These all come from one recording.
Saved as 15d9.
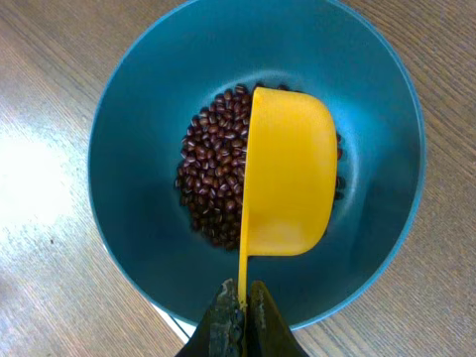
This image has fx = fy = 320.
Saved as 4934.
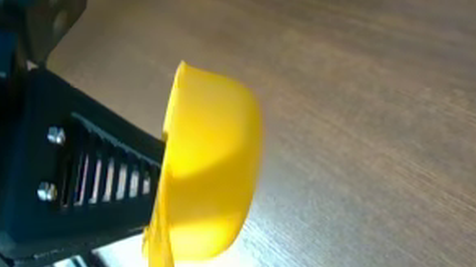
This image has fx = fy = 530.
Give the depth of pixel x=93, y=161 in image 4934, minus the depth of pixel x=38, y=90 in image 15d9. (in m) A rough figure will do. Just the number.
-0.14

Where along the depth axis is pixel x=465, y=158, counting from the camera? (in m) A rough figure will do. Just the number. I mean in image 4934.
0.35

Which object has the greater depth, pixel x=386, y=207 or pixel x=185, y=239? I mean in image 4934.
pixel x=386, y=207

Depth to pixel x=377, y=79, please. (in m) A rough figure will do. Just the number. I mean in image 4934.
0.42

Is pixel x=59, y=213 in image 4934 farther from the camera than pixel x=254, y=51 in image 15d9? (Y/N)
N

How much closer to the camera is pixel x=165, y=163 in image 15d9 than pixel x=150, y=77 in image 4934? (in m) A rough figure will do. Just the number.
0.40

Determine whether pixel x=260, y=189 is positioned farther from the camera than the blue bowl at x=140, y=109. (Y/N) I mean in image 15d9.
N

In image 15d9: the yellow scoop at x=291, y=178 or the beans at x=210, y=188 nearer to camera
yellow scoop

